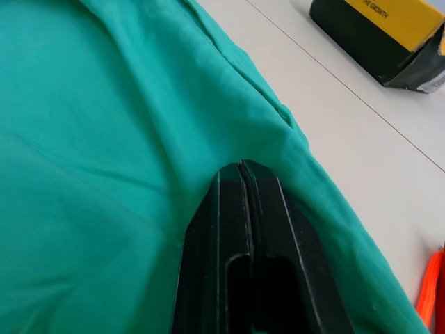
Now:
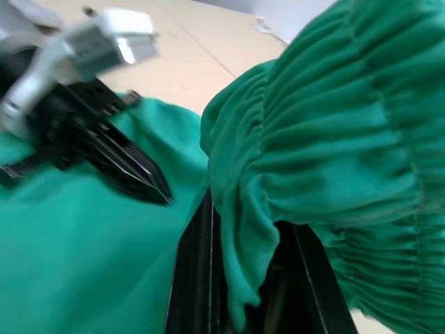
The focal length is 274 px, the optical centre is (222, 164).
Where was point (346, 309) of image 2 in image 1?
on the gripper
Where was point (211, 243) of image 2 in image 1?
on the gripper
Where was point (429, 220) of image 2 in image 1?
out of view
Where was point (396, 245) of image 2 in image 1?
out of view
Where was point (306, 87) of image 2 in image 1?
out of view
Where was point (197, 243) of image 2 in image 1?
on the gripper
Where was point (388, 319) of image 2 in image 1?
on the gripper
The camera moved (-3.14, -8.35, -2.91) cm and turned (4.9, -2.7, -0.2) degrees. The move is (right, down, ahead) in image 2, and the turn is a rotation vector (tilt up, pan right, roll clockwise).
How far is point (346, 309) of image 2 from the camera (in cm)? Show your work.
Same point in image 1: it moves with the camera, so can't triangulate
Depth ≈ 5.6 cm
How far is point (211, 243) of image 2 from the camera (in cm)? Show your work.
Same point in image 1: it moves with the camera, so can't triangulate
Depth ≈ 6.3 cm
